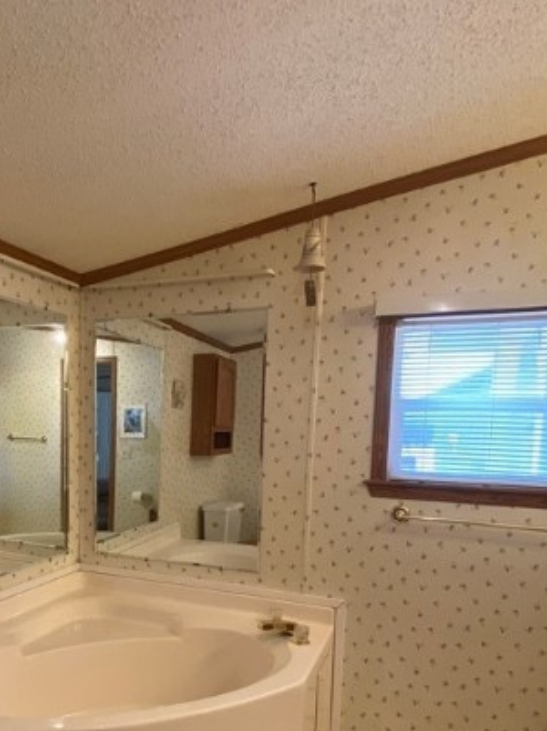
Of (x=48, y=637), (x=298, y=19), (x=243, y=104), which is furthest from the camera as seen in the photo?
(x=48, y=637)

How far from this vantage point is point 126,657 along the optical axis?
218 centimetres

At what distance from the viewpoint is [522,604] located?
2.25 metres

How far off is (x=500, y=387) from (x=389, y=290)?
1.92 feet

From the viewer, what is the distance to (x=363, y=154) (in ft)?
7.51

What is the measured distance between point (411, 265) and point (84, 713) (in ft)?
7.59

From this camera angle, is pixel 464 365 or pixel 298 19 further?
pixel 464 365

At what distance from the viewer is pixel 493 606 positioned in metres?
2.27

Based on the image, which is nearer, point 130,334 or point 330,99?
point 330,99

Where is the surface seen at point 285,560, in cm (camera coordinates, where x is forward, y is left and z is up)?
(249, -5, -90)

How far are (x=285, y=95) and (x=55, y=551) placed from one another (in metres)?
2.18

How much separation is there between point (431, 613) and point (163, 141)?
204 centimetres

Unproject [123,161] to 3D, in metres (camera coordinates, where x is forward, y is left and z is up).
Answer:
(1.97, 0.51, 0.65)

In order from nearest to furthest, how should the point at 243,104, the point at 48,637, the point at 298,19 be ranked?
the point at 298,19
the point at 243,104
the point at 48,637

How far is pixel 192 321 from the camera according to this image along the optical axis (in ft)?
9.19

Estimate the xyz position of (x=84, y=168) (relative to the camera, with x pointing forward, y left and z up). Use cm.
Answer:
(196, 64, 63)

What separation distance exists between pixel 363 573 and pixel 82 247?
1909 mm

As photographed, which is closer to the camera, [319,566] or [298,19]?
[298,19]

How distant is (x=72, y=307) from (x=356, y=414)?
153 centimetres

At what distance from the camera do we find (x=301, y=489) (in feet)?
8.24

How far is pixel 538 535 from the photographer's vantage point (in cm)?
226

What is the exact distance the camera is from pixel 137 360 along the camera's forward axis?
9.48 feet

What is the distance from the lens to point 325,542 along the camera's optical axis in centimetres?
246
